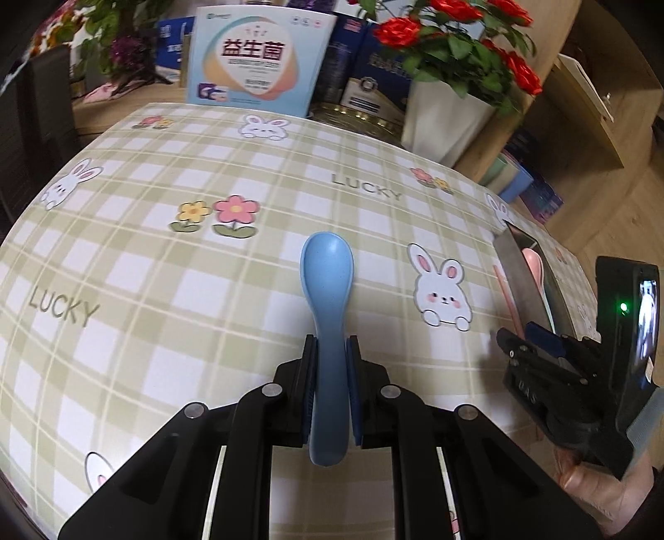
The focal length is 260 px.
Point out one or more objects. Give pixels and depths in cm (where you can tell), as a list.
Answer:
- white flower pot (440,121): 36.5 cm
- light blue box (255,58)
- tray (517,266): 26.5 cm
- blue spoon (328,283): 15.9 cm

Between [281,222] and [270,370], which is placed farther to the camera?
[281,222]

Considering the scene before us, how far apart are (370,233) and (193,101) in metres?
0.494

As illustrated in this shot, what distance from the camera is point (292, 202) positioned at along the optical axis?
24.0 cm

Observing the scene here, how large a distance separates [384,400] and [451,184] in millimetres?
423

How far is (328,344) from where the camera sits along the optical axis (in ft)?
0.413

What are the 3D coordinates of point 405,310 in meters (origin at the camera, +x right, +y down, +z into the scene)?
(0.062, 0.028, 0.204)

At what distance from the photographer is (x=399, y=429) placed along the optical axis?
6.2 centimetres

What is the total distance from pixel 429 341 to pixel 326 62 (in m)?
0.593

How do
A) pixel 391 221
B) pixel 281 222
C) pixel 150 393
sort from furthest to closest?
pixel 391 221, pixel 281 222, pixel 150 393

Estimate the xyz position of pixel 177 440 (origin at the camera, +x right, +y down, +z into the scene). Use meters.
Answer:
(-0.044, 0.047, 0.053)

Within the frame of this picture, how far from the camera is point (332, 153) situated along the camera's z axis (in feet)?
1.069

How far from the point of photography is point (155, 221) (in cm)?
18.1

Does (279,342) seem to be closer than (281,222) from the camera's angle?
Yes

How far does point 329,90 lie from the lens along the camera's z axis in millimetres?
503

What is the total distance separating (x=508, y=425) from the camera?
0.161 meters

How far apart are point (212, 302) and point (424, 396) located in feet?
0.539

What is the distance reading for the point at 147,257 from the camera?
0.161 metres
